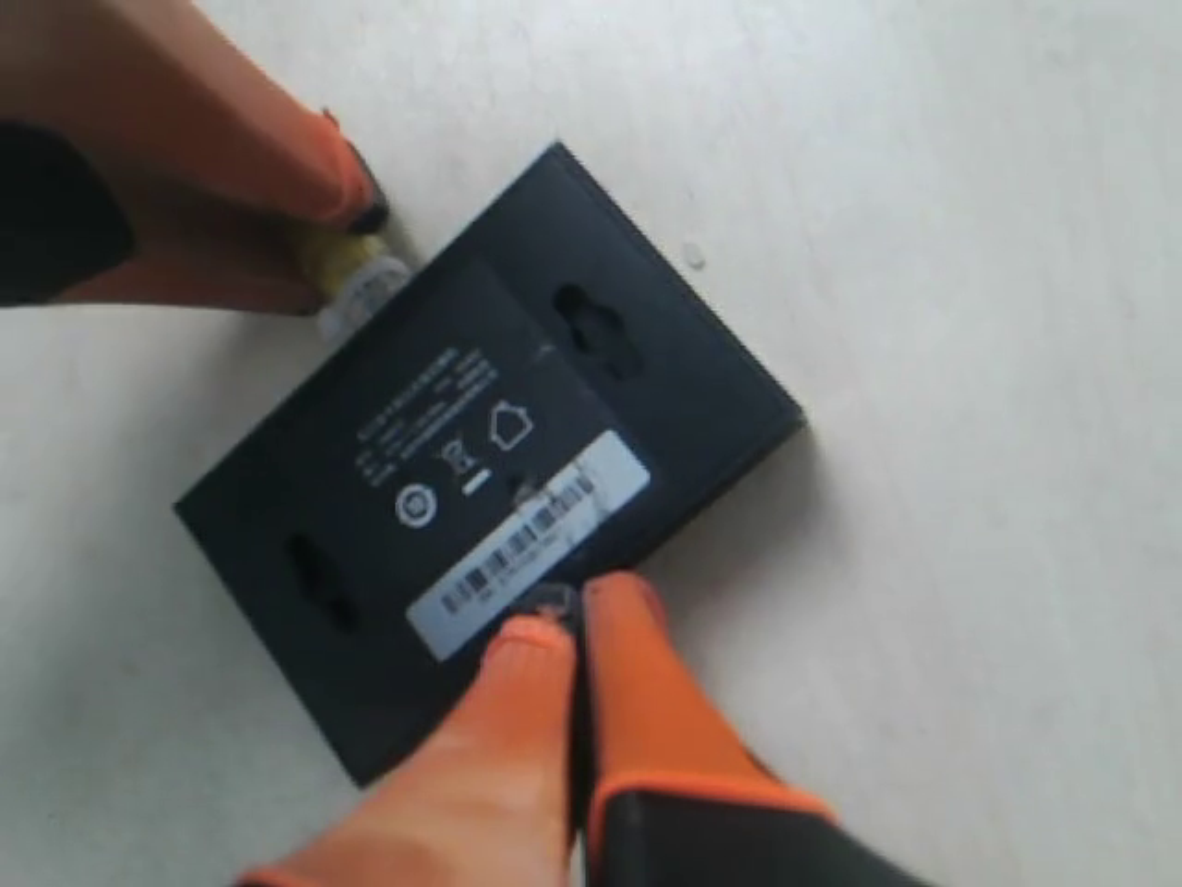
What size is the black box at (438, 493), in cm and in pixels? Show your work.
Physical span: about 7.7 cm
Edges: (267, 644), (682, 280)
Span in pixels = sqrt((682 - 267)^2 + (644 - 280)^2) = 552 px
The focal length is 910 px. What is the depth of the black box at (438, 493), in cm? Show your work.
Depth = focal length * physical span / span in pixels = 910 * 7.7 / 552 = 12.7 cm
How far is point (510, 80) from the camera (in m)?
0.153
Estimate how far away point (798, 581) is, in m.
0.133
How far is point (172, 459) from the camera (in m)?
0.167
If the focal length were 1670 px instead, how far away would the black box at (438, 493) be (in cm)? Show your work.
Depth = focal length * physical span / span in pixels = 1670 * 7.7 / 552 = 23.3 cm
